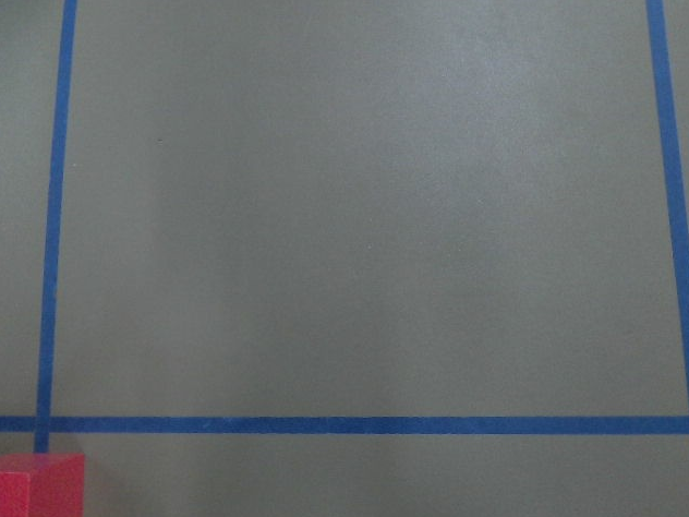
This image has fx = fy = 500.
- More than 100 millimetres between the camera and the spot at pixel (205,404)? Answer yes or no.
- yes
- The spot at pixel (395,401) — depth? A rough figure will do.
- 301 millimetres
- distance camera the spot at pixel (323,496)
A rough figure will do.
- 298 millimetres
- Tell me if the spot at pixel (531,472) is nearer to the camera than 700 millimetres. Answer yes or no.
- yes
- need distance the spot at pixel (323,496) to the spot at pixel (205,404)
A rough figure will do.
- 91 millimetres
